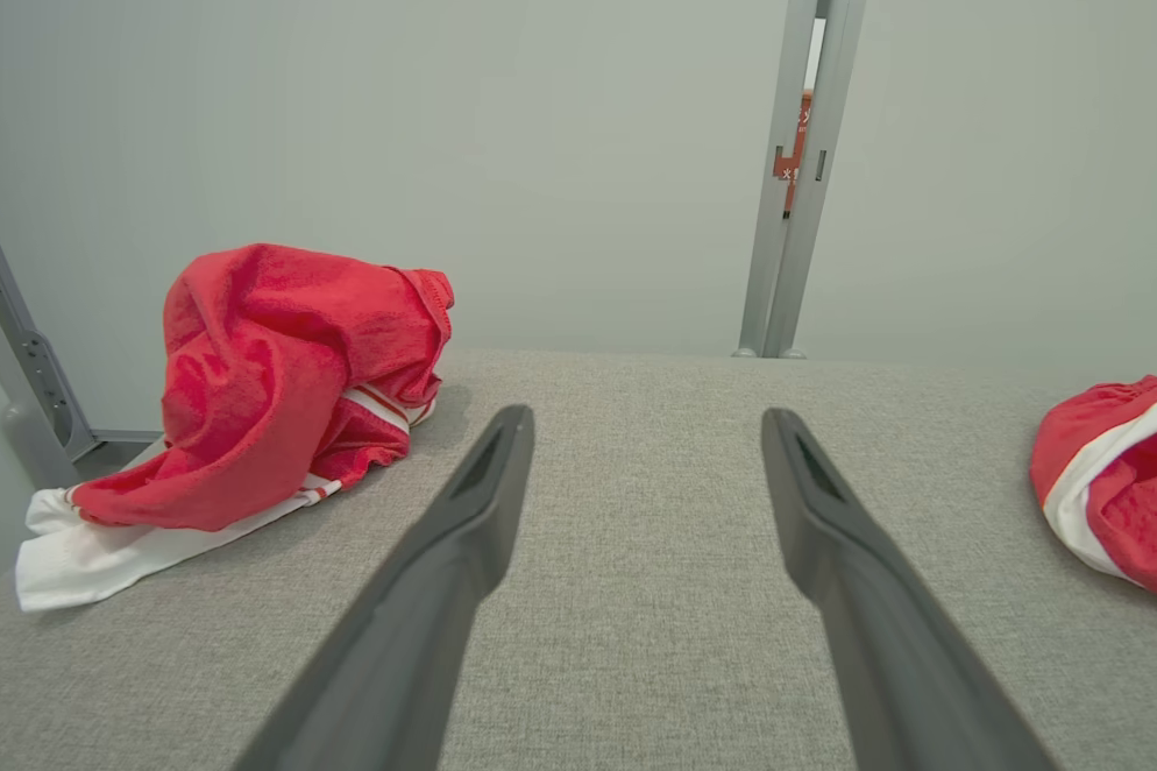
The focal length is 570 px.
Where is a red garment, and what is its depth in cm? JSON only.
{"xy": [296, 324], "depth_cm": 27.4}
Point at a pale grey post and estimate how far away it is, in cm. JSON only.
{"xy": [829, 129], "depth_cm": 64.9}
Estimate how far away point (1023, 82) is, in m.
0.62
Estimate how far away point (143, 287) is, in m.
0.71
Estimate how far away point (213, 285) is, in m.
0.25
